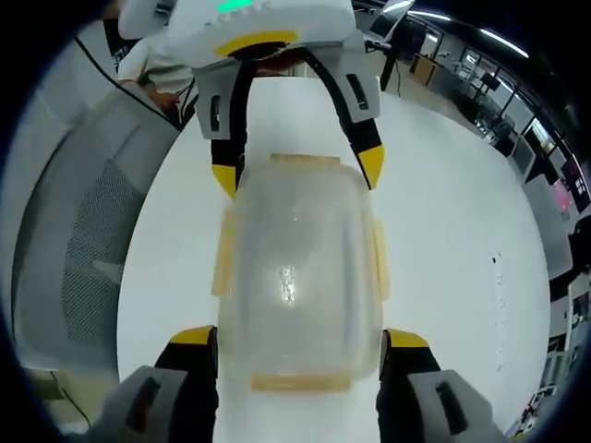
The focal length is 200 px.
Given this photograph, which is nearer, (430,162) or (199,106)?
(199,106)

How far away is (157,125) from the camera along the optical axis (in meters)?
0.247

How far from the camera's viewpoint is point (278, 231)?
171 millimetres

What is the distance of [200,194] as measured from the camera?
229mm

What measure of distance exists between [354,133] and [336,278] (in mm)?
114

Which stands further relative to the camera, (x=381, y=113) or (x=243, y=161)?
(x=381, y=113)

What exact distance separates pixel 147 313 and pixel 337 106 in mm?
273

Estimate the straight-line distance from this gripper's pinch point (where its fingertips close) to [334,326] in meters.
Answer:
0.032

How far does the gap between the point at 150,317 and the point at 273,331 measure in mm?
149

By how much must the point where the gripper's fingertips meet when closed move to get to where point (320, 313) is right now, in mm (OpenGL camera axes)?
(9, -8, -21)

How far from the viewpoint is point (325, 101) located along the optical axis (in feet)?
1.120

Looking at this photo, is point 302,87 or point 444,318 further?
point 302,87

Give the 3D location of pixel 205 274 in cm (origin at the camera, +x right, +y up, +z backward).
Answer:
(-9.7, -4.2, -18.9)

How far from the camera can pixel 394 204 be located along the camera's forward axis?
0.784ft

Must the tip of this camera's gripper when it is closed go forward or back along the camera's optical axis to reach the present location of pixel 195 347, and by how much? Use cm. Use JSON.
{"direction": "back", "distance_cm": 5.5}

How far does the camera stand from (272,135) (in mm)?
281

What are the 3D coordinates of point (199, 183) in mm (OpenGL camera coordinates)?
(-132, 72, -237)

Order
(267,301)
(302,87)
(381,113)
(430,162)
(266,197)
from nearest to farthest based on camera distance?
(267,301) < (266,197) < (430,162) < (381,113) < (302,87)

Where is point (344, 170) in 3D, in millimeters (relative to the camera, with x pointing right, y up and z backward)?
(49, 66, -184)

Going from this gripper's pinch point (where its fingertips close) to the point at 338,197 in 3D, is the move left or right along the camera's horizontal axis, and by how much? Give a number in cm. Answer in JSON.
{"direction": "right", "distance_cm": 2.9}

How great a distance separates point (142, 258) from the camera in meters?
0.189

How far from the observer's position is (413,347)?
0.235 ft

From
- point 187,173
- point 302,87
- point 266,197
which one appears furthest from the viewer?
point 302,87

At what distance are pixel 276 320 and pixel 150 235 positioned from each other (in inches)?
7.68

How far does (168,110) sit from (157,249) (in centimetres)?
62.8

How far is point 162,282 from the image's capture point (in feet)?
0.591

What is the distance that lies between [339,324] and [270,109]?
1.213 feet
